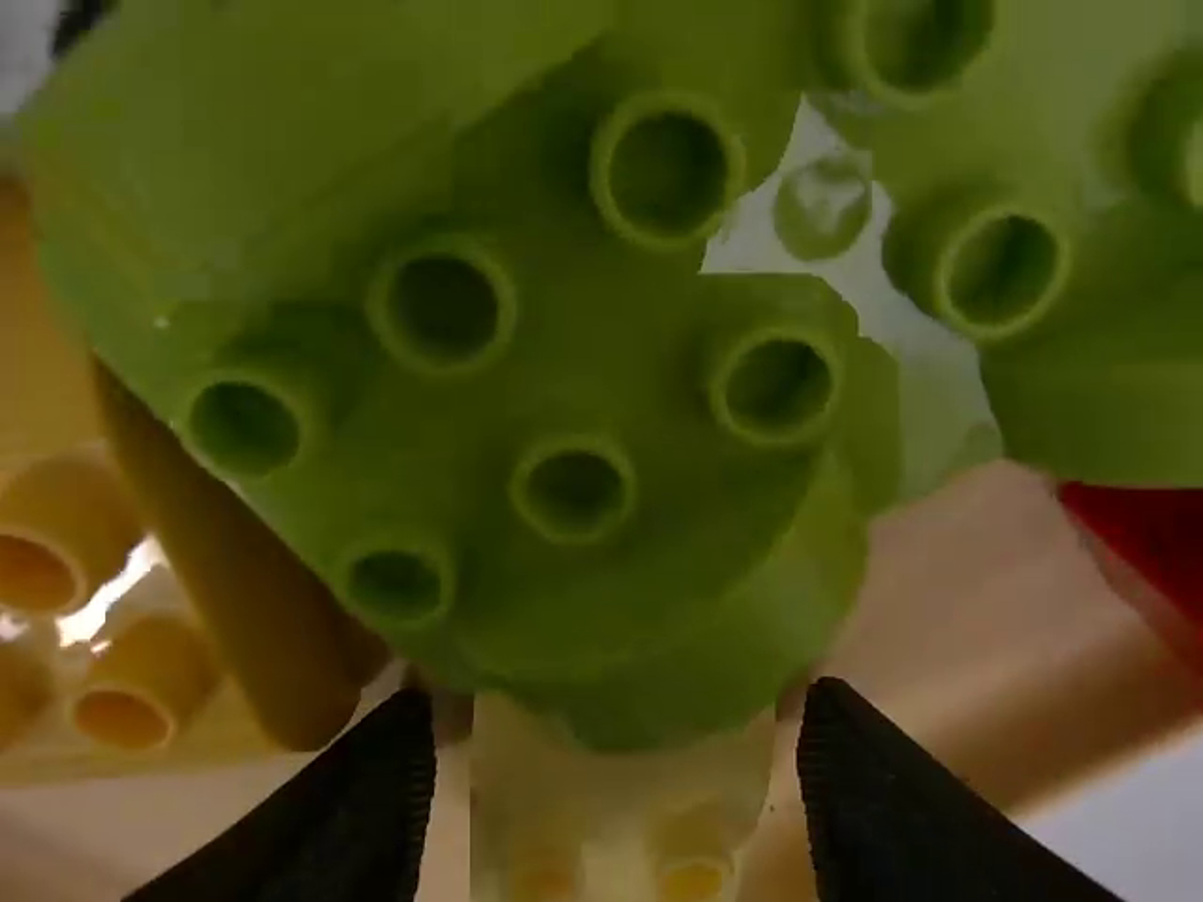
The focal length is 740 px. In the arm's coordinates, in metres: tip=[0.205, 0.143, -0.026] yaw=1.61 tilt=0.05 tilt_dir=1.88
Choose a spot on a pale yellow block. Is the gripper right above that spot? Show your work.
Pale yellow block: at (621, 788)
Spot straight below the gripper: (621, 724)
Gap right in the picture ≈ 0.000 m
Gap up in the picture ≈ 0.000 m
Picture right, in the arm's axes = (cos(yaw), sin(yaw)) = (cos(1.61), sin(1.61)) = (-0.039, 0.999)
Picture up, in the arm's axes = (-sin(yaw), cos(yaw)) = (-0.999, -0.039)
Move = gap right × picture right + gap up × picture up = 0.000 × (-0.039, 0.999) + 0.000 × (-0.999, -0.039) = (0.000, 0.000) m
Target = tip + move = (0.205, 0.143) + (0.000, 0.000) = (0.205, 0.143) m
Distance to move = √(0.000² + 0.000²) = 0.000 m
Lined up (within 0.02 m)? 0.000 < 0.02, so yes
